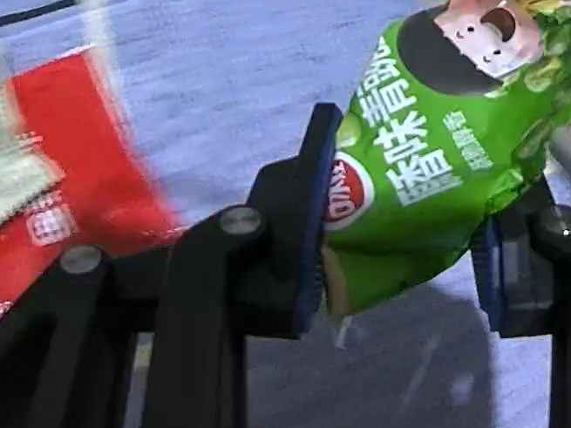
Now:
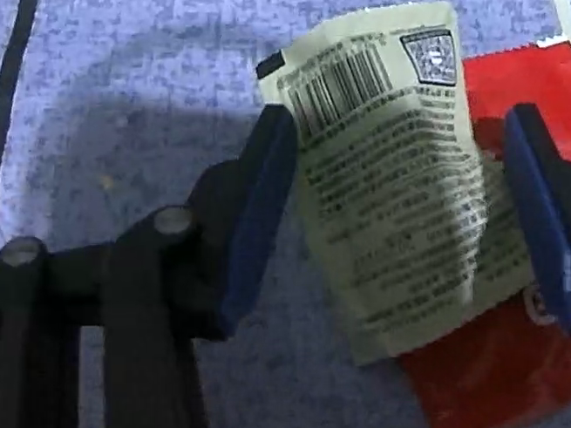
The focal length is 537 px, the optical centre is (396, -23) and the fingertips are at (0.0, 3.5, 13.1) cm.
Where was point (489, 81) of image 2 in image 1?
[21, 89]
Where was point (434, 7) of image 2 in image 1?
out of view
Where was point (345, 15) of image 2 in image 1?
out of view
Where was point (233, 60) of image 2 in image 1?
out of view
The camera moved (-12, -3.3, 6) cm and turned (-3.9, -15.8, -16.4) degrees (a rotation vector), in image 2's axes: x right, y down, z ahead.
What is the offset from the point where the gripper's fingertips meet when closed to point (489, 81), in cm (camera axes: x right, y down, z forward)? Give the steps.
In image 1: (21, 89)
Lens distortion: too large to triangulate
Depth ≈ 14.2 cm
Right of the camera = (x − centre x) × depth ÷ focal length = (489 − 396) × 14.2 ÷ 537 = 2.5 cm
Down from the camera = (y − centre y) × depth ÷ focal length = (81 − (-23)) × 14.2 ÷ 537 = 2.8 cm
From the fingertips = (right, down, depth) − fingertips = (2.5, 2.8, 14.2) − (0.0, 3.5, 13.1) = (2.5, -0.7, 1.1) cm
If I closed now, would that point be between the fingertips? maybe
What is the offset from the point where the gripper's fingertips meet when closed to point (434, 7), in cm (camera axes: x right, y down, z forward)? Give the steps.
In image 1: out of view, so can't triangulate
Depth ≈ 14.5 cm
Right of the camera = (x − centre x) × depth ÷ focal length = (434 − 396) × 14.5 ÷ 537 = 1.0 cm
Down from the camera = (y − centre y) × depth ÷ focal length = (7 − (-23)) × 14.5 ÷ 537 = 0.8 cm
From the fingertips = (right, down, depth) − fingertips = (1.0, 0.8, 14.5) − (0.0, 3.5, 13.1) = (1.0, -2.7, 1.4) cm
If I closed now, would that point be between the fingertips? no
